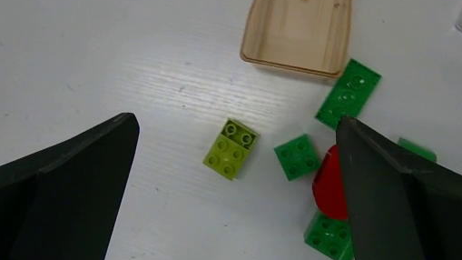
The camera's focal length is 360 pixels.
Query: A puck slides from the green lego at [350, 92] horizontally toward the right border of the image. Will it go over the image's central vertical line?
[a] no
[b] yes
Result: [a]
Query: Turning the photo 90 degrees so its left edge becomes the bottom, would the green lego at [350, 92] be above or below the gripper?
[a] above
[b] below
Result: [a]
